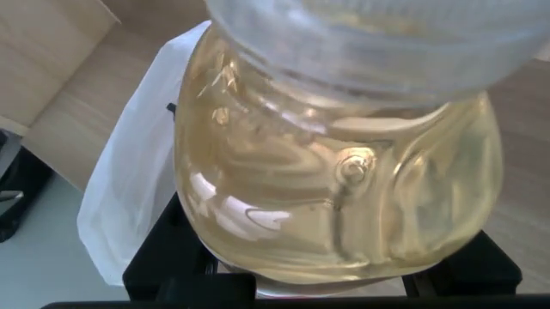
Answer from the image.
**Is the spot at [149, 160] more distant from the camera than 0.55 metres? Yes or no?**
no

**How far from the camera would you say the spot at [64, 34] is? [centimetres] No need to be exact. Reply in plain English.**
The spot at [64, 34] has a depth from the camera of 55 centimetres.

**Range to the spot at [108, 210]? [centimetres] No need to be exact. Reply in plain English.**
From where the picture was taken, the spot at [108, 210] is about 35 centimetres away.

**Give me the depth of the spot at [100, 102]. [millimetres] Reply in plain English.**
Seen from the camera, the spot at [100, 102] lies at a depth of 539 millimetres.

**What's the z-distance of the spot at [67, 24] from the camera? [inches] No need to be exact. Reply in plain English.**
Measured from the camera, the spot at [67, 24] is 22 inches away.

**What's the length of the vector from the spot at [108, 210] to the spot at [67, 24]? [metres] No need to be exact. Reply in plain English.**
The actual distance between the spot at [108, 210] and the spot at [67, 24] is close to 0.43 metres.

